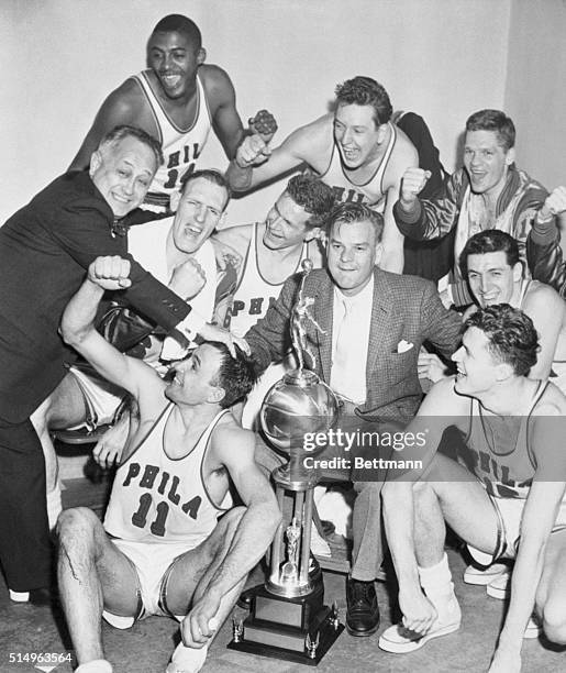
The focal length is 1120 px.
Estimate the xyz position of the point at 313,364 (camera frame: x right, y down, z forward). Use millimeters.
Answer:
(91, 83, 3328)

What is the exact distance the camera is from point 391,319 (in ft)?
12.3

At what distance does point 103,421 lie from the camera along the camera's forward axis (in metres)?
4.09

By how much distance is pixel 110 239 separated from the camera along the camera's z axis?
352 cm

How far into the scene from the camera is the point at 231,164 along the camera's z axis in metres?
4.78

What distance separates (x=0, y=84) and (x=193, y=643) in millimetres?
2658

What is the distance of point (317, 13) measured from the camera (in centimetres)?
518

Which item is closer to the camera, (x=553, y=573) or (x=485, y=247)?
(x=553, y=573)

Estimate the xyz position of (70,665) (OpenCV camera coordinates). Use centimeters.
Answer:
(-61, 94, 321)

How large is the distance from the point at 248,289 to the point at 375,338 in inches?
26.7

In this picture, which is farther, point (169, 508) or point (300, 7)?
point (300, 7)

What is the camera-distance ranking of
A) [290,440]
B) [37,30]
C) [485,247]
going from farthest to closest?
1. [37,30]
2. [485,247]
3. [290,440]

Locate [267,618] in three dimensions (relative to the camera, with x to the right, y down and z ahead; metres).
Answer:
(-0.05, 0.84, 3.34)

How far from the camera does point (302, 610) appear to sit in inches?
129

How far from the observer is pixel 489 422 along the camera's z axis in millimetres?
3438

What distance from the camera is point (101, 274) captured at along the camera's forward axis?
11.1 feet

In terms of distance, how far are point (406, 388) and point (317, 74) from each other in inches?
78.7

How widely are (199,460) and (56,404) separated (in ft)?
2.55

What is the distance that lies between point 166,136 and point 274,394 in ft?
5.96

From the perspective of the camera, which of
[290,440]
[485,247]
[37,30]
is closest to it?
[290,440]

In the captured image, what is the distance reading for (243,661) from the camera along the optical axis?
10.8ft

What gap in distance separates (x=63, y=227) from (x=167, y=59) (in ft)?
4.27

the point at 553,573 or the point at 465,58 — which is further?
the point at 465,58
